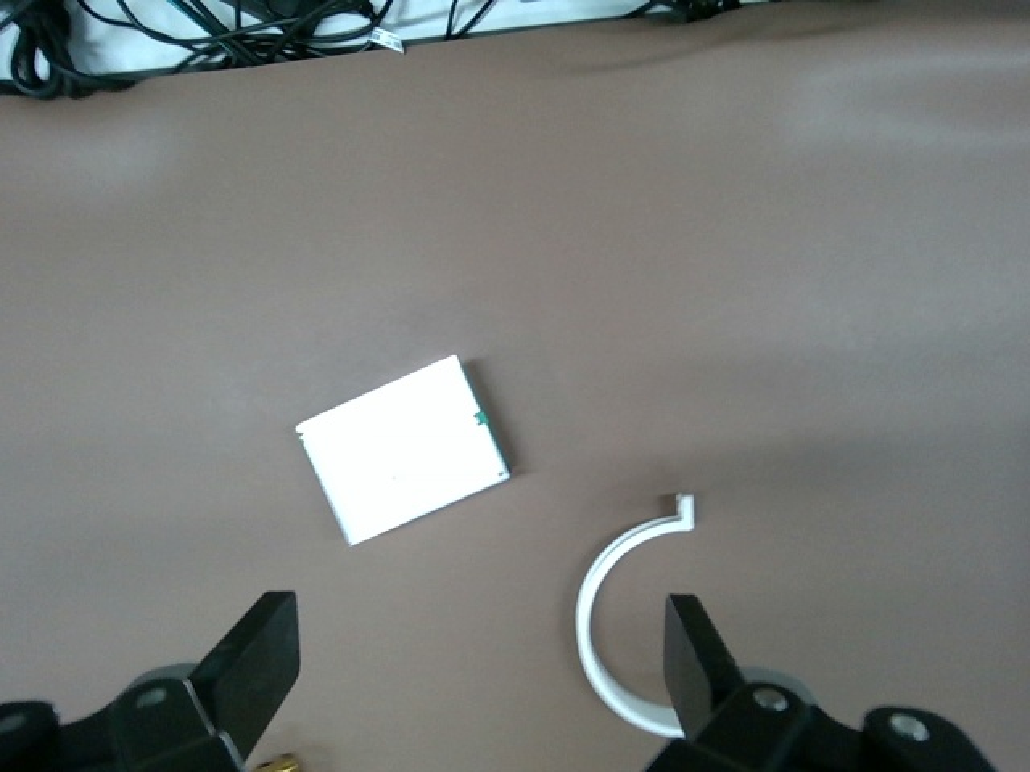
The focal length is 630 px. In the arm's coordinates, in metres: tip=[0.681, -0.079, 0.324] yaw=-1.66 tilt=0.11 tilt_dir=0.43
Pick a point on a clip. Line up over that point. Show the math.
Clip: pixel (586, 613)
Spot straight below the gripper: (531, 474)
Offset right in the image ≈ 0.040 m
Offset up in the image ≈ -0.104 m
Image right, in the arm's axes = (cos(yaw), sin(yaw)) = (cos(-1.66), sin(-1.66)) = (-0.089, -0.996)
Image up, in the arm's axes = (-sin(yaw), cos(yaw)) = (0.996, -0.089)
Move = offset right · image right + offset up · image up = 0.040 · (-0.089, -0.996) + (-0.104) · (0.996, -0.089) = (-0.107, -0.031) m
New position = tip + move = (0.681, -0.079) + (-0.107, -0.031) = (0.574, -0.110) m
Length of the move = √((-0.107)² + (-0.031)²) = 0.111 m
Lined up already (within 0.02 m)? 0.111 ≥ 0.02, so no
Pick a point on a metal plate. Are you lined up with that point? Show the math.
Metal plate: pixel (406, 449)
Spot straight below the gripper: (531, 474)
Offset right in the image ≈ -0.091 m
Offset up in the image ≈ 0.024 m
Image right, in the arm's axes = (cos(yaw), sin(yaw)) = (cos(-1.66), sin(-1.66)) = (-0.089, -0.996)
Image up, in the arm's axes = (-sin(yaw), cos(yaw)) = (0.996, -0.089)
Move = offset right · image right + offset up · image up = -0.091 · (-0.089, -0.996) + 0.024 · (0.996, -0.089) = (0.032, 0.088) m
New position = tip + move = (0.681, -0.079) + (0.032, 0.088) = (0.713, 0.009) m
Length of the move = √(0.032² + 0.088²) = 0.094 m
Lined up (within 0.02 m)? 0.094 ≥ 0.02, so no
